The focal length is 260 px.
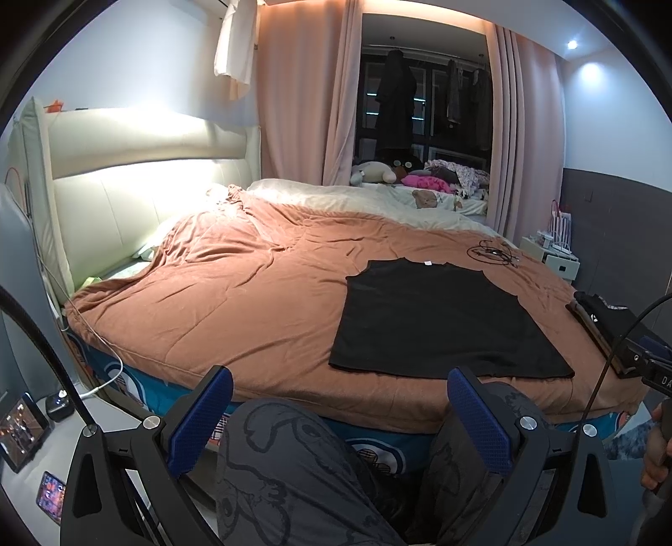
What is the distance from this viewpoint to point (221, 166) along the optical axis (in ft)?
4.184

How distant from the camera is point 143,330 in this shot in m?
0.430

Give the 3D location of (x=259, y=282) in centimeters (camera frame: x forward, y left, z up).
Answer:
(68.1, 20.8, 2.0)

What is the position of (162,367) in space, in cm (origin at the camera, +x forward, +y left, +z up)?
(37.0, 31.1, -13.9)

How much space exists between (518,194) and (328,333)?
1844 mm

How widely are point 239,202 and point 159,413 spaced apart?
3.227 feet

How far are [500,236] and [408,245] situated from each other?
0.634 meters

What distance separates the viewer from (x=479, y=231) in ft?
3.958

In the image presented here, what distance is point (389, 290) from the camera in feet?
2.137

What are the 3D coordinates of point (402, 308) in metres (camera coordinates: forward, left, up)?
(0.572, -0.152, -0.041)

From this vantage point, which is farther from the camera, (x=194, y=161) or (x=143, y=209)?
(x=194, y=161)

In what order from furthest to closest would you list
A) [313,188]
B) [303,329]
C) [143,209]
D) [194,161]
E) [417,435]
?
[313,188], [194,161], [143,209], [303,329], [417,435]

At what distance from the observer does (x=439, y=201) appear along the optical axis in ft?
5.753

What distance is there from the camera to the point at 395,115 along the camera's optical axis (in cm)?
177.9

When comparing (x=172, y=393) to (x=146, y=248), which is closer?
(x=172, y=393)

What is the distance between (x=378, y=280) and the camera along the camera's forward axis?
71.1 cm

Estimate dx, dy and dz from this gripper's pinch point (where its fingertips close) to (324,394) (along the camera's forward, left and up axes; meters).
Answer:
(0.224, 0.016, -0.117)

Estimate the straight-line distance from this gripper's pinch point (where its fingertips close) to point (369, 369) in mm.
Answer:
276

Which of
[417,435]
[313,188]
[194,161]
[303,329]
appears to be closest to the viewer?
[417,435]

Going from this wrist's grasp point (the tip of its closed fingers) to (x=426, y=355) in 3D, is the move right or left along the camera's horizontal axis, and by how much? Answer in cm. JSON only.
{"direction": "right", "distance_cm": 15.7}

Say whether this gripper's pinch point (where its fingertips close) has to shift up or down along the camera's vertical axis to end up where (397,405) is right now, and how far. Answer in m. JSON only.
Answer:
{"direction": "down", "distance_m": 0.135}

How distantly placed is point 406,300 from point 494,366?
27.3 cm

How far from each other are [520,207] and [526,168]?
310 mm

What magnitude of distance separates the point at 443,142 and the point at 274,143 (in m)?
1.696

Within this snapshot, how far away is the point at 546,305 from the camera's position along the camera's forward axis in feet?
1.994

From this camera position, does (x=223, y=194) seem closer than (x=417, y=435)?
No

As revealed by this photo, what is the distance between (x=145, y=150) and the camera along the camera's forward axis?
0.739m
